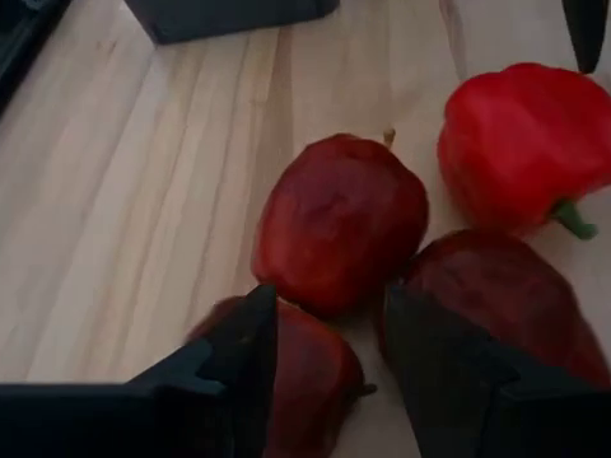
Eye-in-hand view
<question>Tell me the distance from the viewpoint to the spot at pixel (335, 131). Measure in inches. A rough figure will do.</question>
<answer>11 inches.</answer>
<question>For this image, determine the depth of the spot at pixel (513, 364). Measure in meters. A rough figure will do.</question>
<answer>0.06 meters.</answer>
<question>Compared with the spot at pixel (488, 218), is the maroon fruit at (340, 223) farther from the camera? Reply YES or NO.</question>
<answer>NO.</answer>
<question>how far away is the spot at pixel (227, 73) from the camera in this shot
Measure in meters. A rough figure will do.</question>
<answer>0.34 meters.</answer>
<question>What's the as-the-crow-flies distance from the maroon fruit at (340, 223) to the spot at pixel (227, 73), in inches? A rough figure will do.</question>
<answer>9 inches.</answer>
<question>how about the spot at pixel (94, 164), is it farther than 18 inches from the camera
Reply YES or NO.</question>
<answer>NO.</answer>
